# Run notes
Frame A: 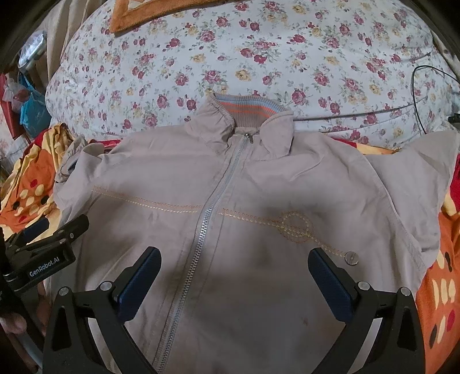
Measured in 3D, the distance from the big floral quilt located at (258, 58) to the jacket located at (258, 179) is 23.4 centimeters.
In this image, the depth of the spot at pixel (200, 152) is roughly 25.7 centimeters.
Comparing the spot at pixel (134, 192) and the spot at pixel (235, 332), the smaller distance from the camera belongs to the spot at pixel (235, 332).
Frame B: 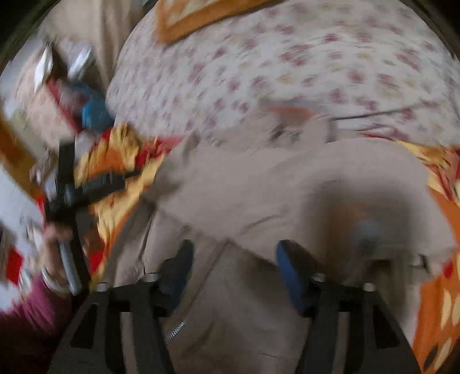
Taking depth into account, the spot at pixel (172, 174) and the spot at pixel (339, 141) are 30.1 centimeters apart.
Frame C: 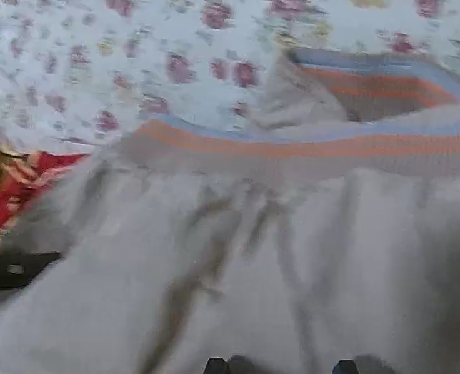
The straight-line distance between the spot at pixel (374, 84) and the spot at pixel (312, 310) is 16.1 centimeters.
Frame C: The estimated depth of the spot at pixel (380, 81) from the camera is 22.5 centimeters.
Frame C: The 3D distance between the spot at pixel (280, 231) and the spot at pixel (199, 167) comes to 9.7 centimeters.
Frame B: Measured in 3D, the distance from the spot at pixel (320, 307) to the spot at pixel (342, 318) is 9.2 centimeters.
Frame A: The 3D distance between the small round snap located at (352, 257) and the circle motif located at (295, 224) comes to 6.7 centimeters.
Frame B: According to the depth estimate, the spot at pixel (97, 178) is 19.1 centimeters from the camera.
